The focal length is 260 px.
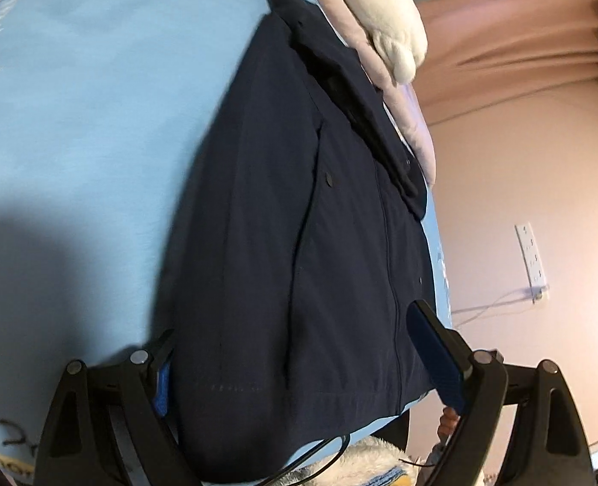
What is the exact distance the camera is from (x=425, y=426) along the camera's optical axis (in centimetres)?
89.8

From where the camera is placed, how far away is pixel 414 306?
0.10 metres

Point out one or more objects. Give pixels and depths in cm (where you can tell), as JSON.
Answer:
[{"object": "light blue bedspread", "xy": [93, 132]}, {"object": "wall socket strip", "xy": [531, 256], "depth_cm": 87.0}, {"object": "dark navy button-front jacket", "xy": [298, 226]}]

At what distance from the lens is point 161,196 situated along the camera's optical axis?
4.02 inches

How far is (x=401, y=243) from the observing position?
13.13 inches

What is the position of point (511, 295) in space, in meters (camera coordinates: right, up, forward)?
(0.954, -0.251, 0.886)

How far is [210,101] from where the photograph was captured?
0.14 m

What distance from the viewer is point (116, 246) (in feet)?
0.27

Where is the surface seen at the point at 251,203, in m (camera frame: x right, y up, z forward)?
(-0.024, 0.020, 0.132)

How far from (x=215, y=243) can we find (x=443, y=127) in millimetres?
1831

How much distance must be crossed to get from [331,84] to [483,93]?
65.08 inches

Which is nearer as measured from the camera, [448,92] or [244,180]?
[244,180]

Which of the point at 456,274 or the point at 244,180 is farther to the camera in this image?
the point at 456,274

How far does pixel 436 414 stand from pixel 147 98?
1365 mm

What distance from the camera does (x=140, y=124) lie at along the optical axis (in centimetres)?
9.8

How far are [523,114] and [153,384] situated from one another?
1.96 metres

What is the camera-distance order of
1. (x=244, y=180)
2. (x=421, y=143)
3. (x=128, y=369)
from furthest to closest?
(x=421, y=143) > (x=244, y=180) > (x=128, y=369)

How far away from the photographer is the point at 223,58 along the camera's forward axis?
15.2 centimetres
